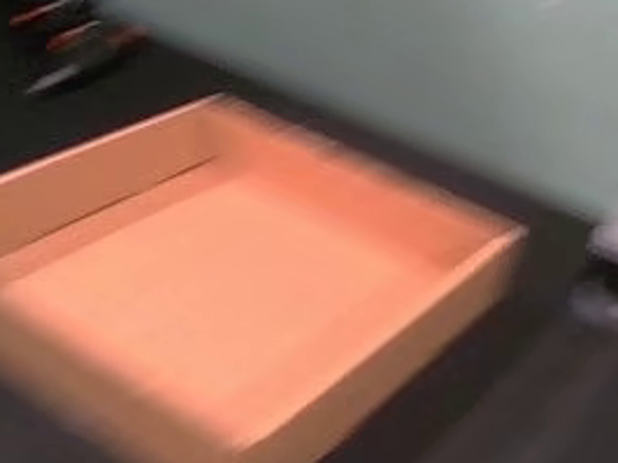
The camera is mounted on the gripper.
Looking at pixel (502,196) and pixel (319,273), the camera sits closer to pixel (319,273).
Looking through the camera, pixel (207,310) is about 429 mm away.
Seen from the camera, pixel (300,80) lies at a depth of 1012 mm.
The estimated depth of pixel (161,47) from the camera is 693 mm.
Pixel (173,173) sits 530 mm from the camera.
Pixel (356,122) has a depth from the camera of 622 mm.
